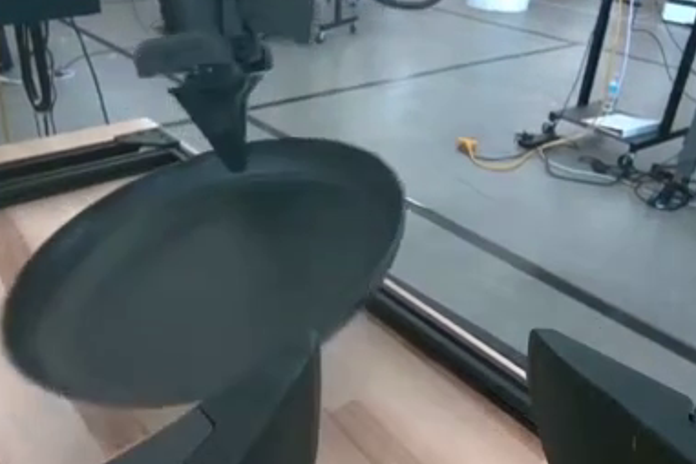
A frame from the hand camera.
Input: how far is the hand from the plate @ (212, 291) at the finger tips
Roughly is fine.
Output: 30 cm.
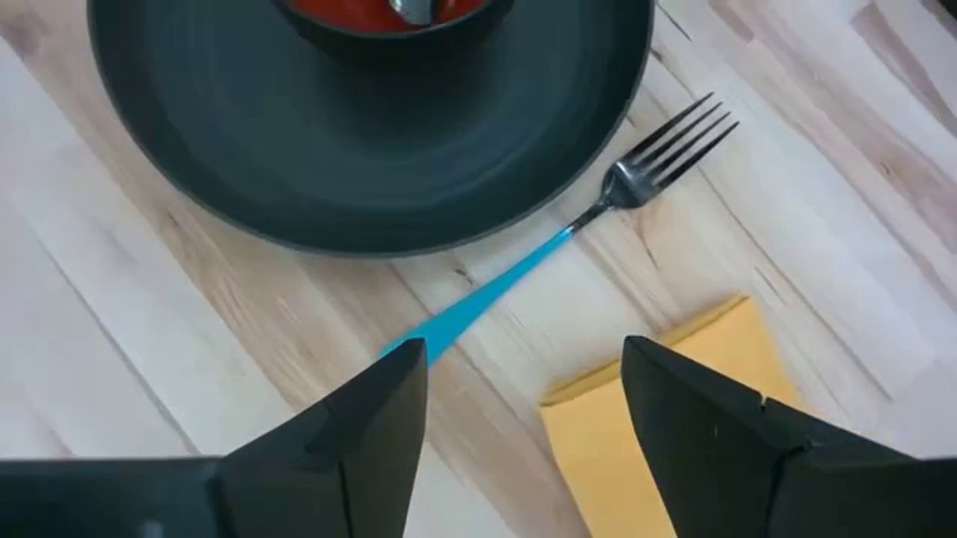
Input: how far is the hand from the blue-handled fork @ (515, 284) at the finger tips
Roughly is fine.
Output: 13 cm.
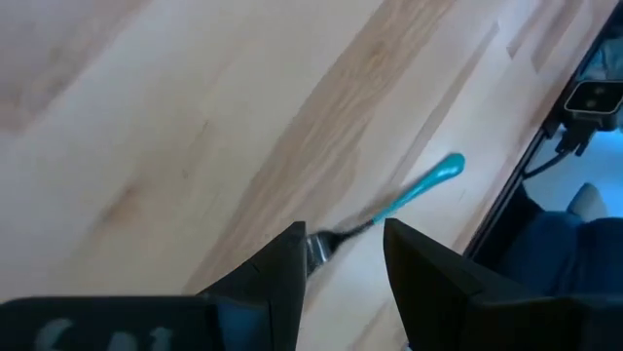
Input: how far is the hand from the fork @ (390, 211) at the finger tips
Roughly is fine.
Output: 15 cm.
